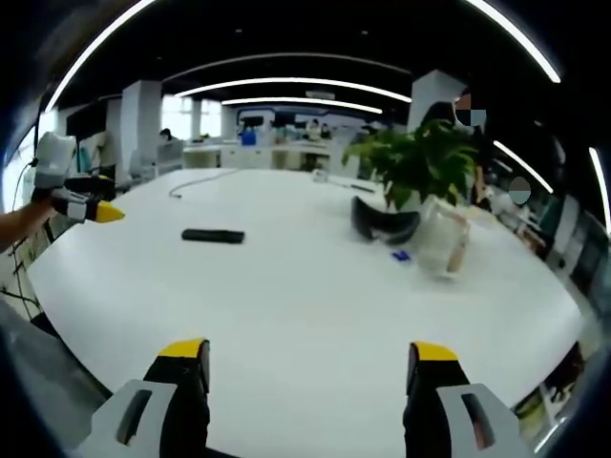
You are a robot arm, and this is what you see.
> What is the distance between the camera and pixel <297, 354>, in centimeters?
22 cm
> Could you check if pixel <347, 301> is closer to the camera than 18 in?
yes
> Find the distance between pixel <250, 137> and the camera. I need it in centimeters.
282 cm
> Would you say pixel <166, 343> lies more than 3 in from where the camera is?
yes
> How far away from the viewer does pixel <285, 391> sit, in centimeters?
17 cm
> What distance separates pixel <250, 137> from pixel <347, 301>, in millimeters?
3251 mm
